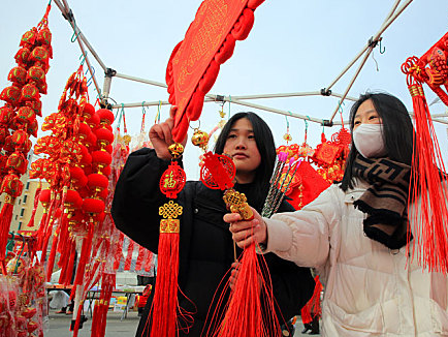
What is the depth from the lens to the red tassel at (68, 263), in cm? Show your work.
Edges: (72, 240), (65, 285)
Real span across the view ≈ 32.7 cm
Apparent span = √((72 − 65)² + (285 − 240)²) = 46 px
Focal length ≈ 340 px
Distance = focal length × real span / apparent span = 340 × 32.7 / 46 = 241.7 cm
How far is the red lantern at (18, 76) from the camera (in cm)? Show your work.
Edges: (8, 75), (26, 75)
Real span across the view ≈ 10.4 cm
Apparent span = 26 − 8 = 18 px
Distance = focal length × real span / apparent span = 340 × 10.4 / 18 = 196.4 cm
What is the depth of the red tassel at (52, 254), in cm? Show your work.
Edges: (57, 228), (47, 281)
Real span across the view ≈ 35.4 cm
Apparent span = √((57 − 47)² + (281 − 228)²) = 54 px
Distance = focal length × real span / apparent span = 340 × 35.4 / 54 = 222.9 cm
